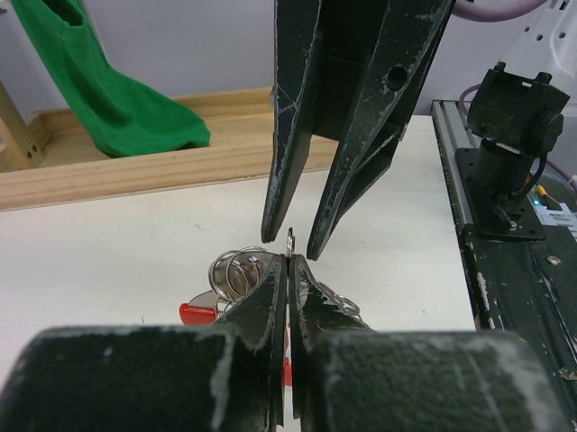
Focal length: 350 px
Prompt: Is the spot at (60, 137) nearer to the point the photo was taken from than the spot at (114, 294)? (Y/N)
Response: N

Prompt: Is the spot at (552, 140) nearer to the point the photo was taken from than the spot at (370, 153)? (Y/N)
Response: N

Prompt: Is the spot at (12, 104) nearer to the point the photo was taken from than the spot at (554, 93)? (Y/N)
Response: N

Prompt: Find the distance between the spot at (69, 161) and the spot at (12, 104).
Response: The estimated distance from the spot at (12, 104) to the spot at (69, 161) is 106mm.

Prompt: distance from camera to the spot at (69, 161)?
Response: The camera sees the spot at (69, 161) at a depth of 567mm.

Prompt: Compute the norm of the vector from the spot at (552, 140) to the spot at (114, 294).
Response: distance from the spot at (552, 140) to the spot at (114, 294) is roughly 482mm

